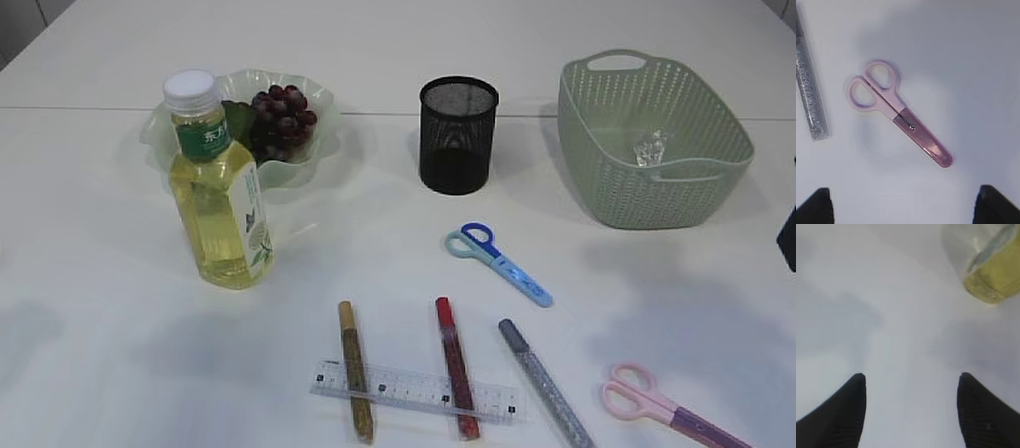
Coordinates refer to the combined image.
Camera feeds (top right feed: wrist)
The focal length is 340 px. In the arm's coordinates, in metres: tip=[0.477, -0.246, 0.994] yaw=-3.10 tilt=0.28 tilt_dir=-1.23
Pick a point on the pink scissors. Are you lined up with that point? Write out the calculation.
Pink scissors: pixel (898, 112)
Spot straight below the gripper: (916, 118)
Offset right in the image ~ -0.017 m
Offset up in the image ~ 0.006 m
Image right, in the arm's axes = (cos(yaw), sin(yaw)) = (cos(-3.10), sin(-3.10)) = (-0.999, -0.042)
Image up, in the arm's axes = (-sin(yaw), cos(yaw)) = (0.042, -0.999)
Move = offset right * image right + offset up * image up = -0.017 * (-0.999, -0.042) + 0.006 * (0.042, -0.999) = (0.017, -0.005) m
Goal = tip + move = (0.477, -0.246) + (0.017, -0.005) = (0.494, -0.251) m
Length of the move = sqrt(0.017**2 + (-0.005)**2) = 0.018 m
Lined up (within 0.02 m)? 0.018 < 0.02, so yes
